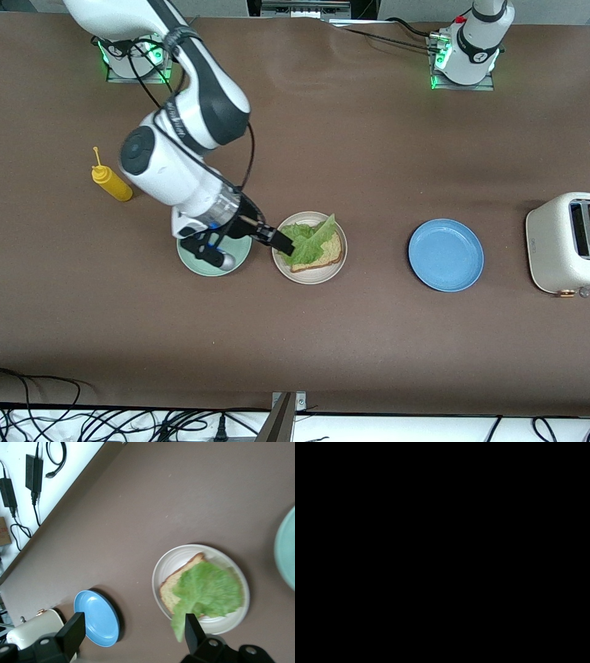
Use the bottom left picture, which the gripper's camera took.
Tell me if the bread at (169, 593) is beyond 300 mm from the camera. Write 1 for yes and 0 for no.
1

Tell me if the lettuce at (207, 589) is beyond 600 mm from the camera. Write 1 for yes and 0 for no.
0

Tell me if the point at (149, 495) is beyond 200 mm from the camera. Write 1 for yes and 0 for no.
1

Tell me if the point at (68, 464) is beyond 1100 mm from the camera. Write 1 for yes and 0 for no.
0

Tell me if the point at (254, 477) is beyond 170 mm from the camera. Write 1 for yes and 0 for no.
1

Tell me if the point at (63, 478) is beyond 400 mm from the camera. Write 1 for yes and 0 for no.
1

